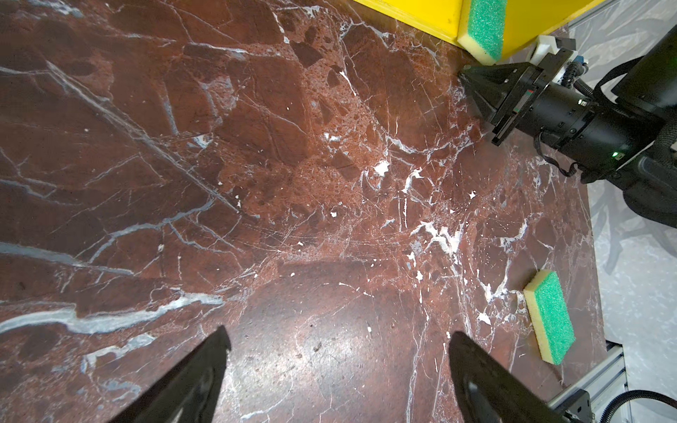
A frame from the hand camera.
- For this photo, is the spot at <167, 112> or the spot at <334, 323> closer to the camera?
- It's the spot at <167, 112>.
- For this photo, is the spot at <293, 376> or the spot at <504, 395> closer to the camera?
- It's the spot at <504, 395>.
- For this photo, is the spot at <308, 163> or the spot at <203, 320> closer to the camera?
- It's the spot at <203, 320>.
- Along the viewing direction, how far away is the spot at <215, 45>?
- 7.6 inches or so.
